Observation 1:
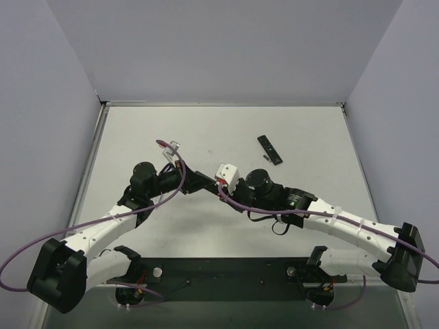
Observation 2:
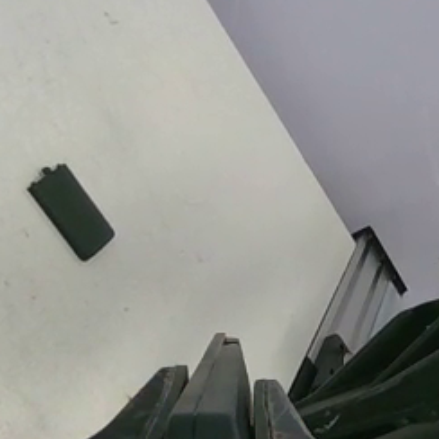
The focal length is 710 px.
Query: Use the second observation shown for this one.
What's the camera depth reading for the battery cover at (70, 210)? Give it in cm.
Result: 43.6
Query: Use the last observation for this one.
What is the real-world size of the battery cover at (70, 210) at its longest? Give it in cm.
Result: 5.8
